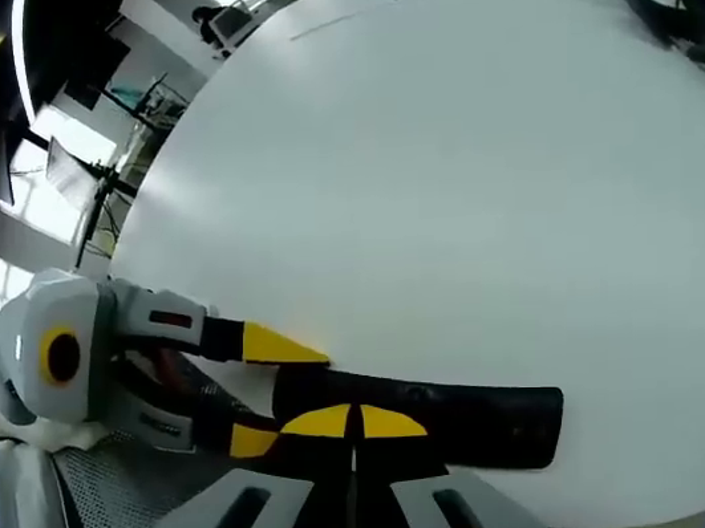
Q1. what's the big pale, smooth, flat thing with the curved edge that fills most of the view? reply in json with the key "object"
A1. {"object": "table"}

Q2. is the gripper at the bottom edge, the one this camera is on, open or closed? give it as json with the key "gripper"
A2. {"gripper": "closed"}

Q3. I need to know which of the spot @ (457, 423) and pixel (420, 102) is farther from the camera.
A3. Pixel (420, 102).

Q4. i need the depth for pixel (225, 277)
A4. 24.0 centimeters.

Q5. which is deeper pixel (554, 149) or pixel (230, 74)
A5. Pixel (230, 74).

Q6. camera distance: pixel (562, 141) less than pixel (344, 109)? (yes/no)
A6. Yes.

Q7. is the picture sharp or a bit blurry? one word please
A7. blurry

